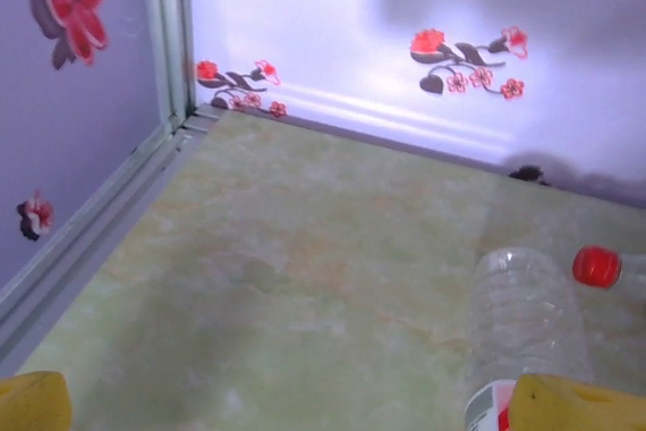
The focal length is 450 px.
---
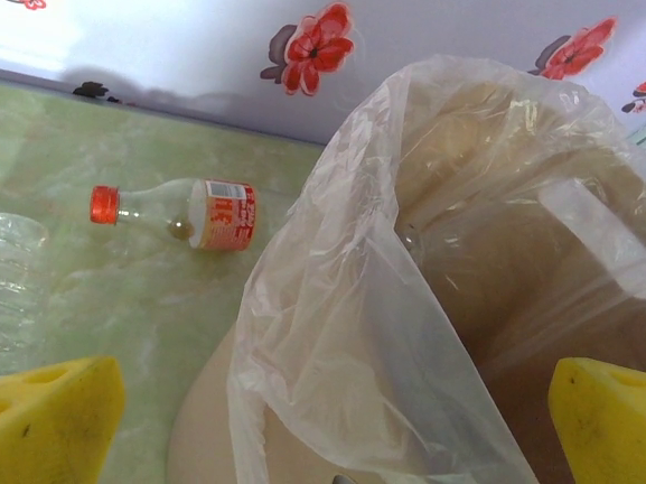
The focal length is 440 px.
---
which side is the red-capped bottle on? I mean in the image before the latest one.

right

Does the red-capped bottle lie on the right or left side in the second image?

left

